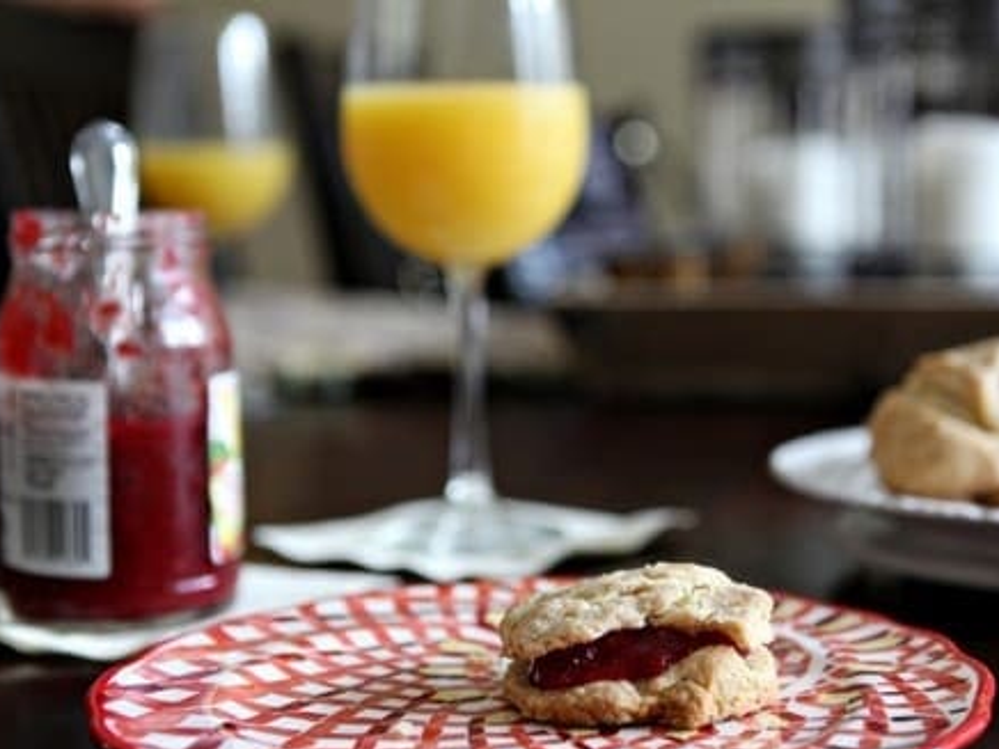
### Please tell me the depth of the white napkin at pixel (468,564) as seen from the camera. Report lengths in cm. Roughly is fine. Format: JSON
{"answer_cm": 89}

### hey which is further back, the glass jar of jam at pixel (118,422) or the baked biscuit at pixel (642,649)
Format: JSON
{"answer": "glass jar of jam"}

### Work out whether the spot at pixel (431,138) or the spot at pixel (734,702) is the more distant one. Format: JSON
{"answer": "spot at pixel (431,138)"}

